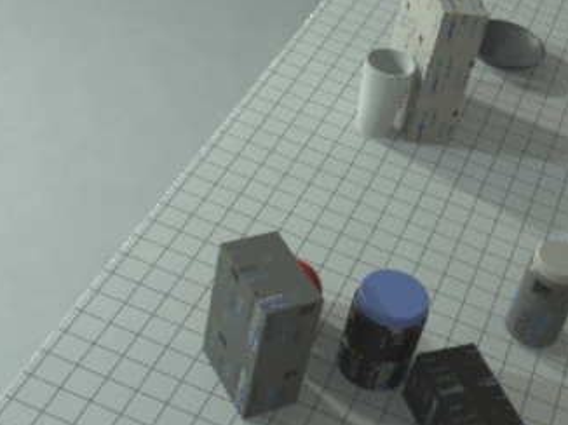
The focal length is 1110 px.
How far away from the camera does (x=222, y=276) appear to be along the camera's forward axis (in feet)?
3.688

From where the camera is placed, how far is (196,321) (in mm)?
1246

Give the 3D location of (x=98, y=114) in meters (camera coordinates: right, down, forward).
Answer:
(-0.486, -0.258, 2.933)

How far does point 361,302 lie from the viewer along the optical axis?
3.778 ft

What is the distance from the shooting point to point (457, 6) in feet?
4.730

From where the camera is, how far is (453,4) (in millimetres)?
1444

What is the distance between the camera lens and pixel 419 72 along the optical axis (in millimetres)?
1514

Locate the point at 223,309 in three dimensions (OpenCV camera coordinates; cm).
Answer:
(-6.1, 9.9, 113.7)

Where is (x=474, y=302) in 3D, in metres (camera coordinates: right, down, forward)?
(0.232, 0.109, 1.343)

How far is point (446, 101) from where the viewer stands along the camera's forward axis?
1523 millimetres

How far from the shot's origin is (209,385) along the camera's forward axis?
1.181 m

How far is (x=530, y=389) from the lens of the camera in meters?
1.250
